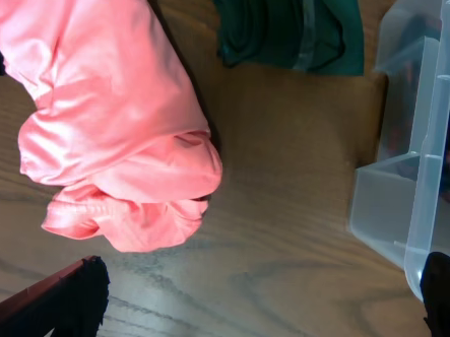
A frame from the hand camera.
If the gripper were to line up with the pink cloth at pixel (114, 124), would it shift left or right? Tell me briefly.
From what I can see, left.
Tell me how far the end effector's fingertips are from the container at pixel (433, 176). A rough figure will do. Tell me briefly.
approx 0.15 m
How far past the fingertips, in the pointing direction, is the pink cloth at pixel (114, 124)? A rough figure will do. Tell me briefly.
0.16 m from the fingertips.
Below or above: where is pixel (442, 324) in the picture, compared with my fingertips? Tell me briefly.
Pixel (442, 324) appears below the fingertips in the picture.
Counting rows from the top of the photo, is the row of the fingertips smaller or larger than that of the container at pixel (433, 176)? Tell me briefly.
The row number is larger for the fingertips.
